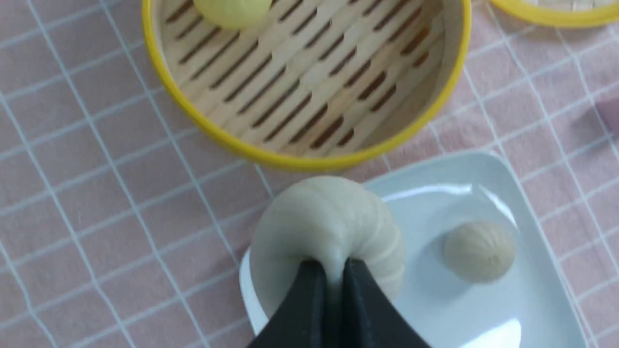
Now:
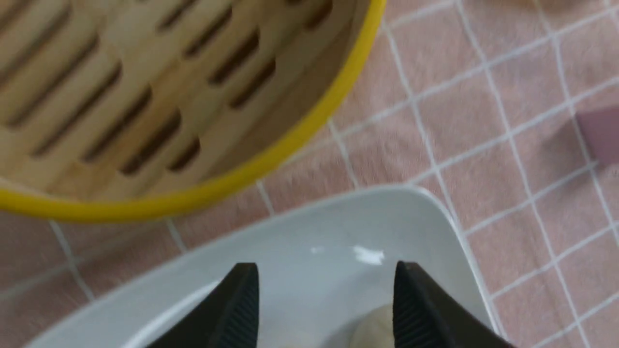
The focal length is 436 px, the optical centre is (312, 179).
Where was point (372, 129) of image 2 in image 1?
[454, 119]
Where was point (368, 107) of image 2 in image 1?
[449, 107]
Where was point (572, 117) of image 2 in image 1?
[593, 105]
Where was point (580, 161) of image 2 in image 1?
[600, 133]
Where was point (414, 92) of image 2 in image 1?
[480, 96]
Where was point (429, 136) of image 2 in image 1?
[492, 124]
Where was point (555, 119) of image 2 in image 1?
[582, 108]
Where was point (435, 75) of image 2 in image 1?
[494, 83]
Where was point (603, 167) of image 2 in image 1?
out of view
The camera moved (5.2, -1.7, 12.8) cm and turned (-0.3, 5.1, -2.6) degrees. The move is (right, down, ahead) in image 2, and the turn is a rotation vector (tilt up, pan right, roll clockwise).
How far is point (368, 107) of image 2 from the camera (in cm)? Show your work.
In image 1: (449, 107)
Lens distortion: small
With the camera's turn undone = (449, 107) rotated by (0.3, -5.1, 2.6) degrees = (411, 112)
Parallax in x = 411 - 368 = 43 px
Pixels from centre = 411 - 312 = 99 px
Depth = (focal length * move right - pixels from centre * move ahead) / parallax = (436 * 5.2 - 99 * 12.8) / 43 = (2267.2 - 1267.2) / 43 = 1000 / 43 = 23.3 cm
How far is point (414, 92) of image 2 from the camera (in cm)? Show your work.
In image 1: (480, 96)
Lens distortion: small
With the camera's turn undone = (480, 96) rotated by (0.3, -5.1, 2.6) degrees = (440, 103)
Parallax in x = 440 - 414 = 26 px
Pixels from centre = 440 - 312 = 128 px
Depth = (focal length * move right - pixels from centre * move ahead) / parallax = (436 * 5.2 - 128 * 12.8) / 26 = (2267.2 - 1638.4) / 26 = 628.8 / 26 = 24.2 cm
